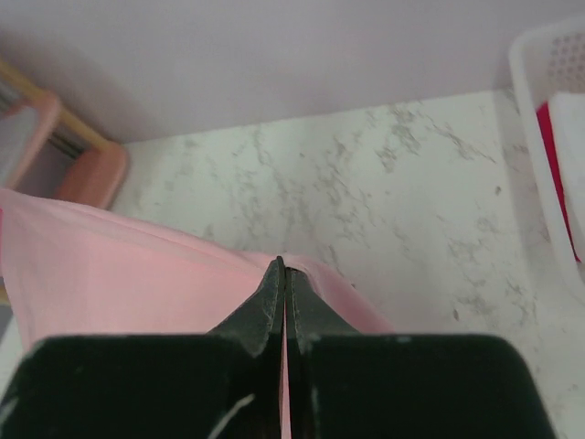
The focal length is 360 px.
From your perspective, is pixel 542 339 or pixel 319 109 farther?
pixel 319 109

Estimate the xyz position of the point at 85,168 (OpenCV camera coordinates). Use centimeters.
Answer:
(-46.9, -11.8, 81.1)

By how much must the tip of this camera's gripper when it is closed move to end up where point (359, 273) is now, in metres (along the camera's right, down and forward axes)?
(0.096, 0.051, 0.338)

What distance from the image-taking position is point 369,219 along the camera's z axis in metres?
0.52

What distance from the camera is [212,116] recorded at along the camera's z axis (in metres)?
0.70

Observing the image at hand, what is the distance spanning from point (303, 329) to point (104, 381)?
54 mm

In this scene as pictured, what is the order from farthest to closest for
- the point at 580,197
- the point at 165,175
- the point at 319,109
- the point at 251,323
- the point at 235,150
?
the point at 165,175
the point at 235,150
the point at 319,109
the point at 580,197
the point at 251,323

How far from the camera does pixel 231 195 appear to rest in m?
0.64

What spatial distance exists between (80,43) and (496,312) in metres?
0.73

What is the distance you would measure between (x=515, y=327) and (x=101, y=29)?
2.312ft

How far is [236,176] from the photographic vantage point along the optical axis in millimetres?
657

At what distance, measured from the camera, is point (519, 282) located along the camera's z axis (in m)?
0.41

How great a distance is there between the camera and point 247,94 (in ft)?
2.08

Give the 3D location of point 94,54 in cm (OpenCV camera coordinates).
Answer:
(-33.4, -28.2, 60.2)

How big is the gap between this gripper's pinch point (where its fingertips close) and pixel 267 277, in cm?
2.5

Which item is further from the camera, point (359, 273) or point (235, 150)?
point (235, 150)

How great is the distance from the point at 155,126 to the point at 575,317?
770 mm

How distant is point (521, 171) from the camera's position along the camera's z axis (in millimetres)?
464

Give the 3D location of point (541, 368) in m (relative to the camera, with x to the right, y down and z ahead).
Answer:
(0.260, 0.153, 0.367)

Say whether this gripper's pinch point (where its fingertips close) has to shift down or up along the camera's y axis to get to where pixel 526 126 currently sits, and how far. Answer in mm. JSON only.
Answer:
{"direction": "up", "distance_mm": 121}

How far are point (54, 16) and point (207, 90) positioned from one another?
24.9 cm

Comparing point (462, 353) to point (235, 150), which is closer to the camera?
point (462, 353)

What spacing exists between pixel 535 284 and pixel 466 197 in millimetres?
135

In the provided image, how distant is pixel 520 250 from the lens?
423 mm

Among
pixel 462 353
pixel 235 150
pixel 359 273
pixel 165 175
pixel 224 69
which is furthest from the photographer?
pixel 165 175

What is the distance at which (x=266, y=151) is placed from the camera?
0.66 metres

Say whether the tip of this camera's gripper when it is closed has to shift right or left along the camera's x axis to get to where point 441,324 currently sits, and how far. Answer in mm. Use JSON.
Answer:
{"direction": "right", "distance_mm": 181}
